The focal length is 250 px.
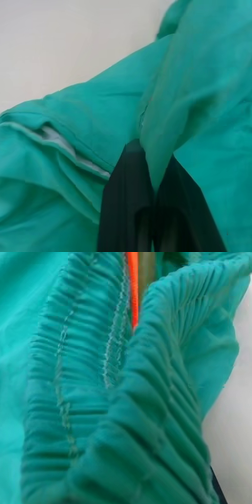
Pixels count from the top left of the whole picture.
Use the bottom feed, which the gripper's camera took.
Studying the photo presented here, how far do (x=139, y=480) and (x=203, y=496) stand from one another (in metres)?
0.026

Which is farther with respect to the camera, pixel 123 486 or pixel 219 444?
pixel 219 444

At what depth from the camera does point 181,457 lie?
0.317ft

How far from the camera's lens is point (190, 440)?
10.1 cm

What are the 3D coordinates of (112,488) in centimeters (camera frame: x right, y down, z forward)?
(-0.5, 3.8, 8.4)

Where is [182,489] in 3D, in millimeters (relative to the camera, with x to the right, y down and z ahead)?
(20, 40, 90)

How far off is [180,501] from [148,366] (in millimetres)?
50

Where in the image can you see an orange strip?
(133, 270)

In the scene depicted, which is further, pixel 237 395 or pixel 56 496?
pixel 237 395

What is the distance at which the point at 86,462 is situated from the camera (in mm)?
84

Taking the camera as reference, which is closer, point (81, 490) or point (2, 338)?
point (81, 490)

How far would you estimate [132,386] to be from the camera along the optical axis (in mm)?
98

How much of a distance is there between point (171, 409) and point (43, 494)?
0.058 metres

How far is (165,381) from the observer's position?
0.337ft

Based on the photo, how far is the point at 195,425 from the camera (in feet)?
0.344

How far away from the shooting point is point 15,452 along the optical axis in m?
0.115

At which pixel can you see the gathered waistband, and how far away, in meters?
(115, 414), 0.094 meters

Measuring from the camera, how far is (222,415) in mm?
180

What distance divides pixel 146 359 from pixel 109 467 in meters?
0.043
